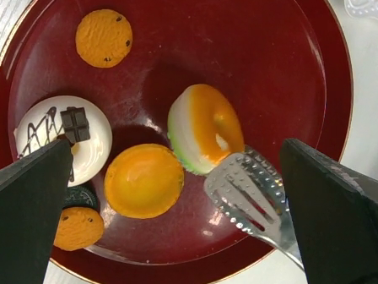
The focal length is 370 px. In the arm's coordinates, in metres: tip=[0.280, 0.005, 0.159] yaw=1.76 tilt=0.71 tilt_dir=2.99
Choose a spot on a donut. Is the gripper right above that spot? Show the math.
Donut: pixel (204, 128)
Where the gripper would land: (124, 85)
Offset right in the image ≈ 0.045 m
Offset up in the image ≈ -0.023 m
Image right, in the arm's axes = (cos(yaw), sin(yaw)) = (cos(1.76), sin(1.76)) = (-0.188, 0.982)
Image up, in the arm's axes = (-sin(yaw), cos(yaw)) = (-0.982, -0.188)
Move = offset right × image right + offset up × image up = 0.045 × (-0.188, 0.982) + (-0.023) × (-0.982, -0.188) = (0.014, 0.049) m
New position = tip + move = (0.280, 0.005) + (0.014, 0.049) = (0.294, 0.054) m
Distance to move = √(0.014² + 0.049²) = 0.051 m
Lined up (within 0.02 m)? 0.051 ≥ 0.02, so no
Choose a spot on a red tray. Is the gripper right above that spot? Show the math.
Red tray: pixel (221, 5)
Where the gripper would land: (124, 85)
Offset right in the image ≈ 0.081 m
Offset up in the image ≈ 0.061 m
Image right, in the arm's axes = (cos(yaw), sin(yaw)) = (cos(1.76), sin(1.76)) = (-0.188, 0.982)
Image up, in the arm's axes = (-sin(yaw), cos(yaw)) = (-0.982, -0.188)
Move = offset right × image right + offset up × image up = 0.081 × (-0.188, 0.982) + 0.061 × (-0.982, -0.188) = (-0.075, 0.068) m
New position = tip + move = (0.280, 0.005) + (-0.075, 0.068) = (0.205, 0.073) m
Distance to move = √((-0.075)² + 0.068²) = 0.101 m
Lined up (within 0.02 m)? 0.101 ≥ 0.02, so no
